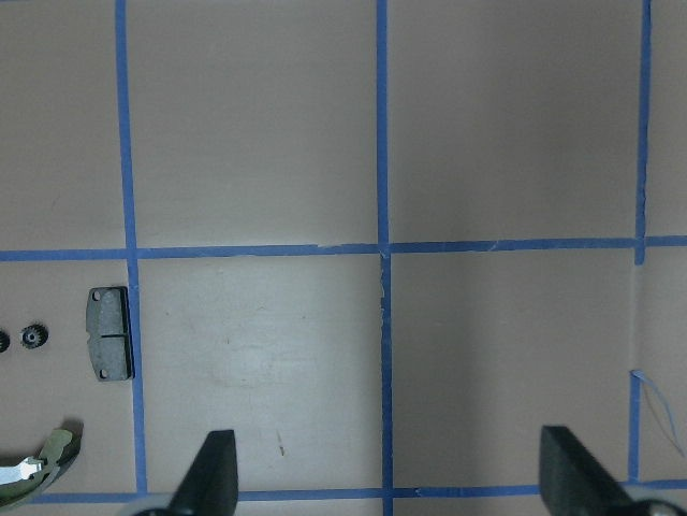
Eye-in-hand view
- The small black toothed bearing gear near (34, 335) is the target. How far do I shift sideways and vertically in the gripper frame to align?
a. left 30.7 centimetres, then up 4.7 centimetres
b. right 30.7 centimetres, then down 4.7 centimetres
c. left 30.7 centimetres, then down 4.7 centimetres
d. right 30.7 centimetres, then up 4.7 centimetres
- c. left 30.7 centimetres, then down 4.7 centimetres
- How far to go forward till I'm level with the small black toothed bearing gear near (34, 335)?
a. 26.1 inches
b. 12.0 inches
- b. 12.0 inches
